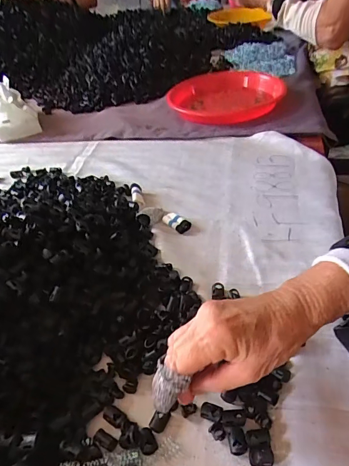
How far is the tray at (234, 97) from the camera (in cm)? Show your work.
Edges: (167, 103), (287, 89)
Real size ≈ 23.4 cm
Size in pixels = √((287 - 167)² + (103 - 89)²) = 121 px
Focal length ≈ 360 px
Depth = focal length × real size / size in pixels = 360 × 23.4 / 121 = 69.6 cm
